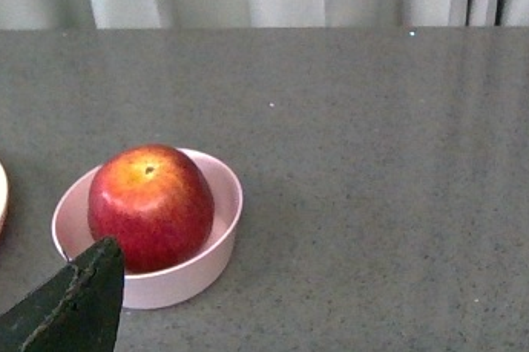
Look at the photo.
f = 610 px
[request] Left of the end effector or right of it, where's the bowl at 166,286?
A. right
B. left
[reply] B
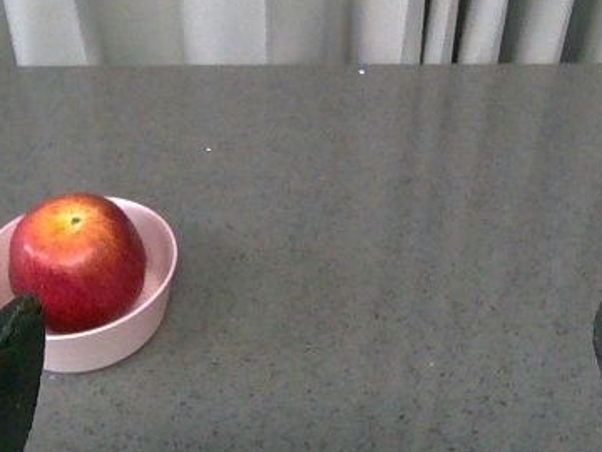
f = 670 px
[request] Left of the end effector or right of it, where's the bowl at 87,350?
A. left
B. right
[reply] A
